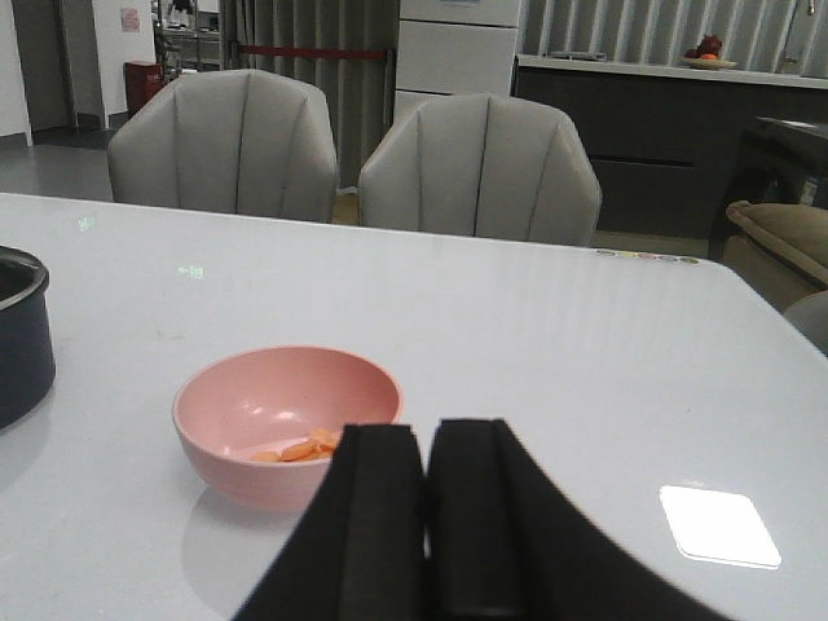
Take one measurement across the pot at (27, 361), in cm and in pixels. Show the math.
Physical size ≈ 11.9 cm
Opposite edges: (27, 254), (27, 412)
Size in pixels = 412 - 254 = 158 px
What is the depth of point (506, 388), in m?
0.535
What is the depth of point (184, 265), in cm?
74.7
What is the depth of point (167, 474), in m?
0.404
